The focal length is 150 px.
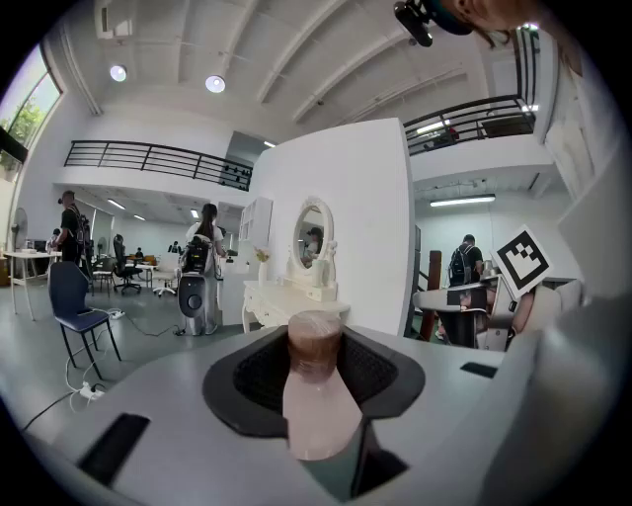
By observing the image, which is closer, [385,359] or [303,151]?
[385,359]

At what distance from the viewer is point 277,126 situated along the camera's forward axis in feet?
12.913

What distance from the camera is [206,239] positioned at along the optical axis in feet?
4.422

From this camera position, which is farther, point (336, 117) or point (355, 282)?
point (336, 117)

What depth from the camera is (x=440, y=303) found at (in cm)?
16.0

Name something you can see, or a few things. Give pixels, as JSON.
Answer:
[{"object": "bottle", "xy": [318, 396]}]

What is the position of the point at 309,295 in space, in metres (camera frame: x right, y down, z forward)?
(-0.027, 0.290, 1.018)

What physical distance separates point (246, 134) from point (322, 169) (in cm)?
429.9

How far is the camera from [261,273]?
128.0 cm

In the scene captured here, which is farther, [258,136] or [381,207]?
[258,136]

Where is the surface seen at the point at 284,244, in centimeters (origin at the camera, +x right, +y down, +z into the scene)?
(-33.1, -10.5, 170.7)

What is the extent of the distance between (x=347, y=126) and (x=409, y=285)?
1.376 metres

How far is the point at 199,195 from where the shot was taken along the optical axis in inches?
119.28

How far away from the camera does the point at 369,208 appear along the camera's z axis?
880mm

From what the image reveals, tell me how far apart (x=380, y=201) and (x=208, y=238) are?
1.601 metres

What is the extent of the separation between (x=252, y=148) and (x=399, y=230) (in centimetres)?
517.8

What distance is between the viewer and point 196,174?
298.6 centimetres

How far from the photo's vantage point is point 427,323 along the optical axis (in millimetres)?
1720
